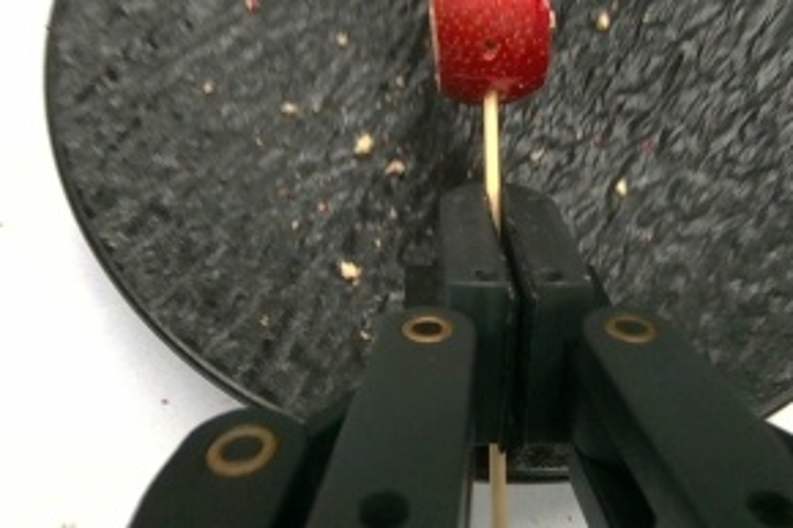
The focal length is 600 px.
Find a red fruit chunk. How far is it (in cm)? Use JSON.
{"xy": [490, 17], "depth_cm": 9.3}
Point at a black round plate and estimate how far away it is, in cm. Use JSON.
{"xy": [736, 102], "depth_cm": 15.0}
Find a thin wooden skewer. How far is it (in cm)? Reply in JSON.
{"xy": [496, 496], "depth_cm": 8.9}
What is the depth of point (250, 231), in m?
0.125
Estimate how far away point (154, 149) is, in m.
0.128
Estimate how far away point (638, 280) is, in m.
0.129
